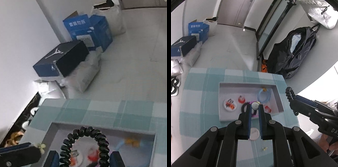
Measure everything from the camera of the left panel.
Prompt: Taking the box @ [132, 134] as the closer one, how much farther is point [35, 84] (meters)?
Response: About 0.964 metres.

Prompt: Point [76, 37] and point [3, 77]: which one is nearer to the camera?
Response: Point [3, 77].

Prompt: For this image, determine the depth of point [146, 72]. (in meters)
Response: About 1.006 metres.

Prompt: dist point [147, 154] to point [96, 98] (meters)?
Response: About 0.800 metres.

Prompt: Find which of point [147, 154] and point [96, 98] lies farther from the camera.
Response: Point [96, 98].

